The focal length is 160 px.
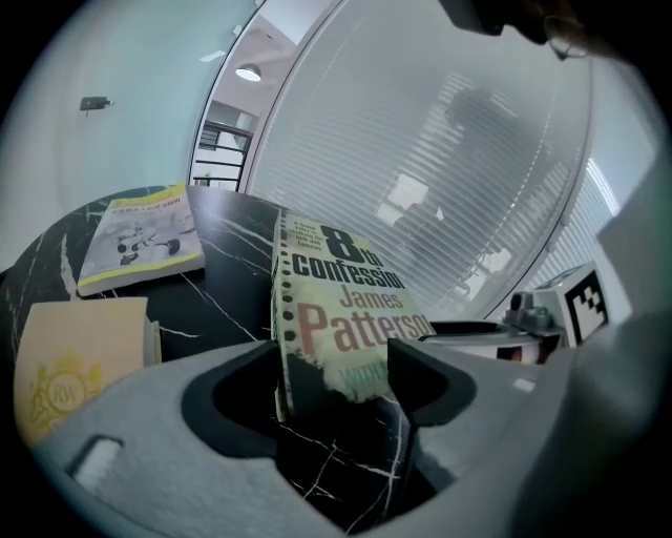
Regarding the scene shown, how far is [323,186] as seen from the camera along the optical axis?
51.6cm

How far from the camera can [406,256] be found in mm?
475

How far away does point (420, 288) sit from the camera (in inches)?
19.03

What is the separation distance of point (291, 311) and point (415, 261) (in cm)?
45.5

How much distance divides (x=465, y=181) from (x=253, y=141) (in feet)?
2.678

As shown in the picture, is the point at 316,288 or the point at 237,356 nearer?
the point at 237,356

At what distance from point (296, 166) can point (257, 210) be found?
10.08 inches

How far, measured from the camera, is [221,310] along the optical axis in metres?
0.167

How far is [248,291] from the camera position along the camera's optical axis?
208 mm

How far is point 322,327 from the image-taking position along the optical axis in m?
0.111

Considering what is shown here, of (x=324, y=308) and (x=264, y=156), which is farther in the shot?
(x=264, y=156)

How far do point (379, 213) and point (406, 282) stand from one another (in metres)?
0.238

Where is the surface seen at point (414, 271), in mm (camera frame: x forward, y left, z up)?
(478, -247, -14)

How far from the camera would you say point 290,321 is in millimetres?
104

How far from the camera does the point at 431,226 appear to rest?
1.371ft

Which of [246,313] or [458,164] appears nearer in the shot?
[246,313]

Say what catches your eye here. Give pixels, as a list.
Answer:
- grey-and-yellow book (143,236)

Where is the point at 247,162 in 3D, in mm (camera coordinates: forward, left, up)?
(592, 409, 480)
